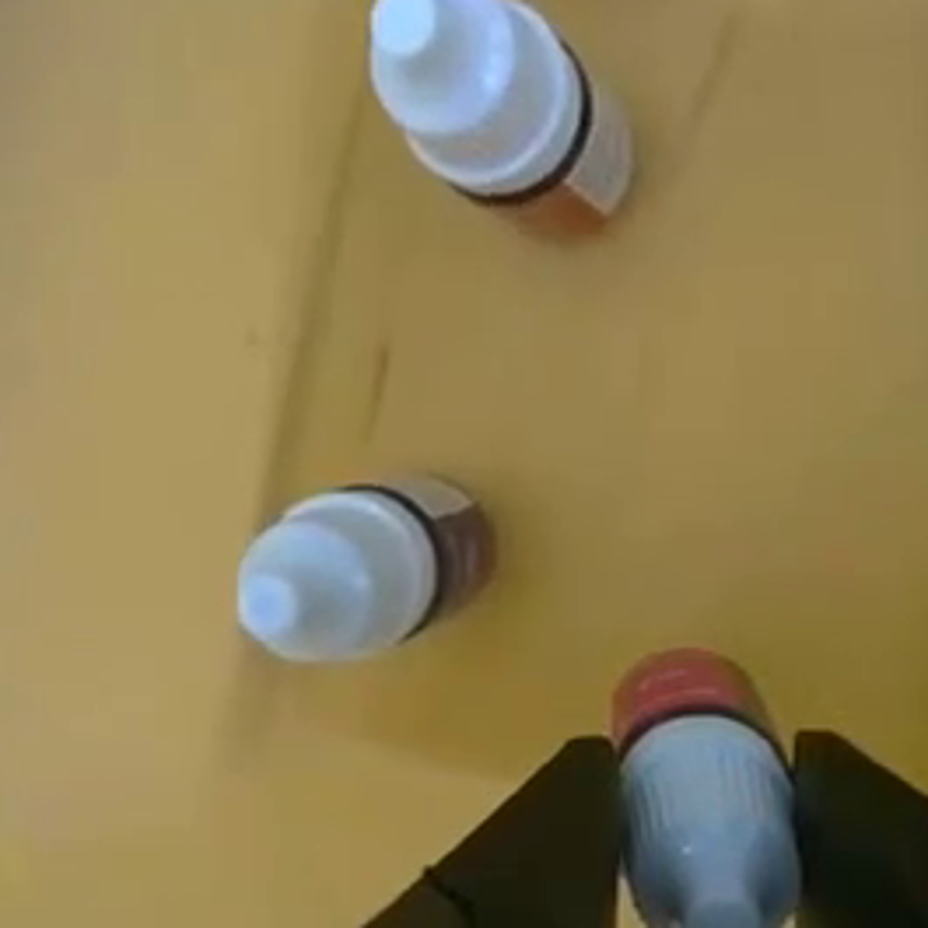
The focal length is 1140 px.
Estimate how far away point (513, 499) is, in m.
0.146
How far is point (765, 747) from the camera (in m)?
0.101
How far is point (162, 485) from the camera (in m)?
0.158
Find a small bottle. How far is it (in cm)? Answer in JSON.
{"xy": [506, 113], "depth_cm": 10.2}
